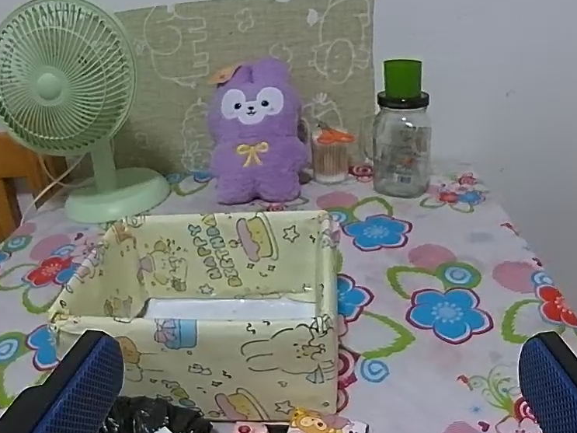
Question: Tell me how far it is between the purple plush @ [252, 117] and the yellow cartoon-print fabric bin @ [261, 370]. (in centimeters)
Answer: About 43.9 centimeters.

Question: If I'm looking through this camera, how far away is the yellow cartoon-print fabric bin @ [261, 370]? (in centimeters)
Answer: About 28.8 centimeters.

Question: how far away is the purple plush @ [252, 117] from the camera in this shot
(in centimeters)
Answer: About 66.2 centimeters.

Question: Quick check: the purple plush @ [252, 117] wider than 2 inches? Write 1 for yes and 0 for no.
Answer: 1

